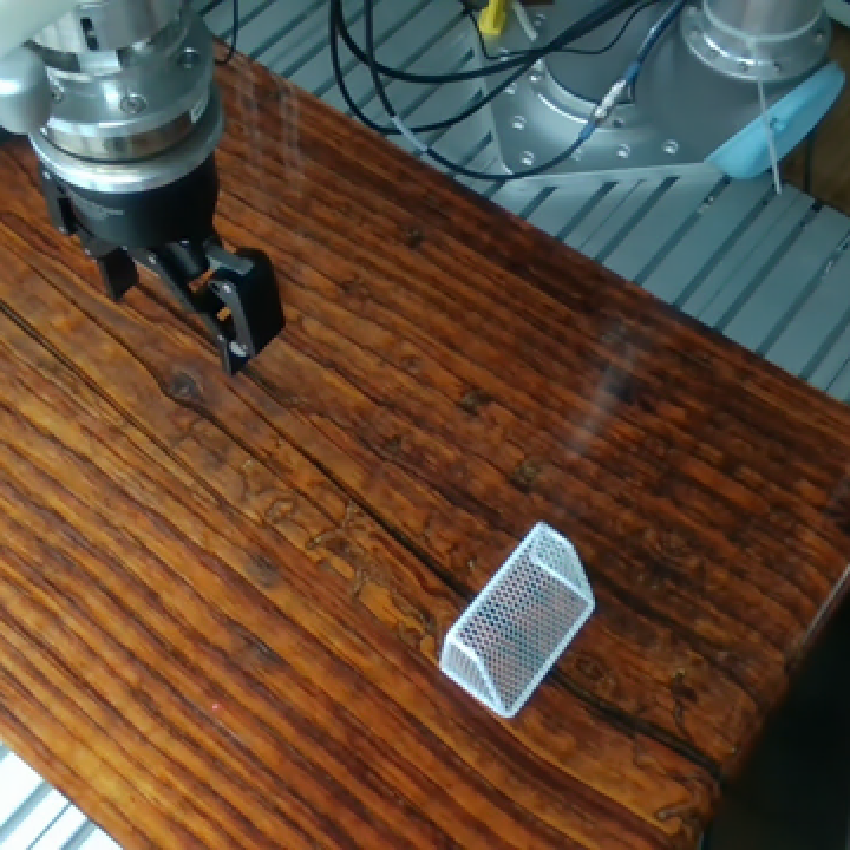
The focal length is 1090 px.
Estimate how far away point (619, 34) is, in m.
0.913
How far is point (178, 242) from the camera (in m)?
0.544
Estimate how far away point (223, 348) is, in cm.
60.3
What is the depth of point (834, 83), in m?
0.857
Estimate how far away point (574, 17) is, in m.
0.934
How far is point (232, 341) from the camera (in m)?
0.590
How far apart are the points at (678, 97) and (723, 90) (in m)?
0.051
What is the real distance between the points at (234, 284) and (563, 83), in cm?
57.0
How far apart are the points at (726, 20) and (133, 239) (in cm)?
51.0
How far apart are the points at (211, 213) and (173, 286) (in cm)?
5.0
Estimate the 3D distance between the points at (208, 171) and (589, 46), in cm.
53.5
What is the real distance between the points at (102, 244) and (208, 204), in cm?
8.6
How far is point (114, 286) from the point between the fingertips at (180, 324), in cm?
4.6
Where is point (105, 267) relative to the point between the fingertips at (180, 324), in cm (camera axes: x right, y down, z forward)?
-4.1, -3.1, -1.6
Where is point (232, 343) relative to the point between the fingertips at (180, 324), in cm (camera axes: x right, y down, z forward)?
3.7, 1.5, -4.7
